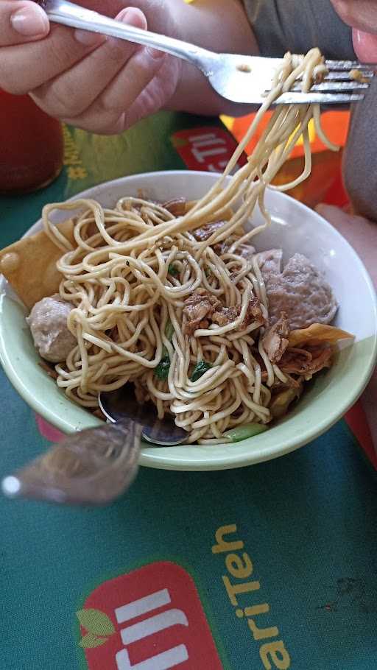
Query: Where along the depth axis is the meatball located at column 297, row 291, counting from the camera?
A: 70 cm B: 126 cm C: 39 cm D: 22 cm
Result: C
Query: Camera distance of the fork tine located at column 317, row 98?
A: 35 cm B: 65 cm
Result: A
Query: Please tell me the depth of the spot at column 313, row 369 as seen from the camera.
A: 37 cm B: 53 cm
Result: A
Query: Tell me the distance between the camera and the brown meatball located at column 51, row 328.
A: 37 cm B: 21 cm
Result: A
